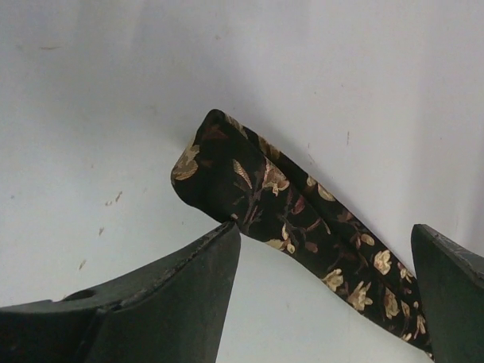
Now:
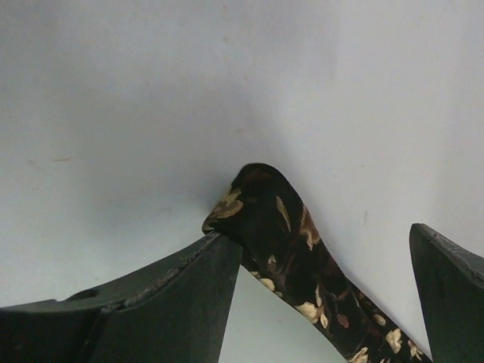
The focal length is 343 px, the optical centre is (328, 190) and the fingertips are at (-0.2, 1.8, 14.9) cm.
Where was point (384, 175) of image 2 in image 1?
[364, 100]
